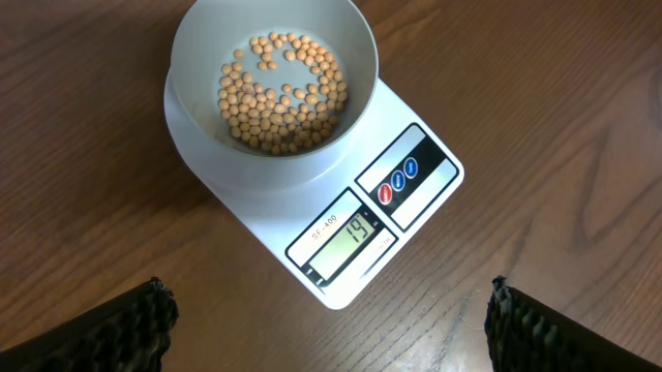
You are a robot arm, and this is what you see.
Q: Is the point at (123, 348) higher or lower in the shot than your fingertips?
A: lower
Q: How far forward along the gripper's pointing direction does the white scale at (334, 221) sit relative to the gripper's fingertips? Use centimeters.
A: 14.0 centimeters
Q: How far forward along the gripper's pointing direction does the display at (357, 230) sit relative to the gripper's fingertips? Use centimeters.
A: 13.8 centimeters
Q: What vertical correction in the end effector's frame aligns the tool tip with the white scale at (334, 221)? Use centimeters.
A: down 5.9 centimeters
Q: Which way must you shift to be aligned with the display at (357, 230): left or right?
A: right
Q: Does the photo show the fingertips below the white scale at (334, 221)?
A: yes
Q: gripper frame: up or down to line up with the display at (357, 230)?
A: down
